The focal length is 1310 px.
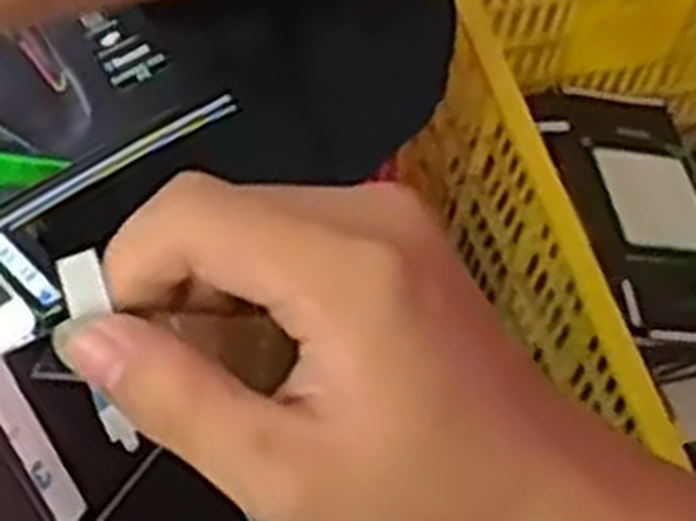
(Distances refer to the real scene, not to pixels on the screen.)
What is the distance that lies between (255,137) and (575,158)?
0.644 meters

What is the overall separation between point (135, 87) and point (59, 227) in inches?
3.58

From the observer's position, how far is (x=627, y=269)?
136.6 cm

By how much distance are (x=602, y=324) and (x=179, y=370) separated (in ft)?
2.579

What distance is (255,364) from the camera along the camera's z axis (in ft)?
1.075

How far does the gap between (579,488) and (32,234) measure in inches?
14.61

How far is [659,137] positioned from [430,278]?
1234 millimetres

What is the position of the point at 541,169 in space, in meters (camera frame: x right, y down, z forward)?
(0.162, -0.077, 1.111)

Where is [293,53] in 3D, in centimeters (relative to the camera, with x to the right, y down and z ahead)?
(-3.7, -13.7, 86.1)

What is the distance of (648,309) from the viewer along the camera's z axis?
4.470 ft

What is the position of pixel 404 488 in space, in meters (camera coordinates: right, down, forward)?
(0.013, 0.053, 0.306)

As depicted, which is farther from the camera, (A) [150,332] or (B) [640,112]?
(B) [640,112]

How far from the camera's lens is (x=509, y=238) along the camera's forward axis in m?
1.255

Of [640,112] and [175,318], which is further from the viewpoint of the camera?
[640,112]

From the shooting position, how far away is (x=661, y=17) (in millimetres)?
1470

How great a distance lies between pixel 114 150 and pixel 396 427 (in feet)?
1.297

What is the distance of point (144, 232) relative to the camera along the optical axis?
30.0cm

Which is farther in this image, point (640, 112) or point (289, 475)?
point (640, 112)

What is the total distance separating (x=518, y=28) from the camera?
1.383m

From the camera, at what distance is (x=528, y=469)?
319 mm

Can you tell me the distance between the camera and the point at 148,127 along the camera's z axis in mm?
678
